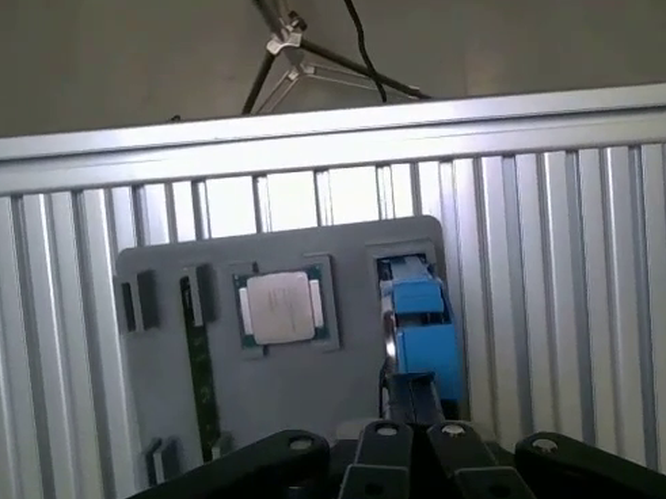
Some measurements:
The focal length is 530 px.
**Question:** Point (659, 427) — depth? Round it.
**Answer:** The camera is 33 centimeters from point (659, 427).

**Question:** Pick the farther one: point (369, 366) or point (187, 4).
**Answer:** Point (187, 4) is deeper.

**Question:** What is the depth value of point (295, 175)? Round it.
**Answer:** 34 centimeters from the camera.

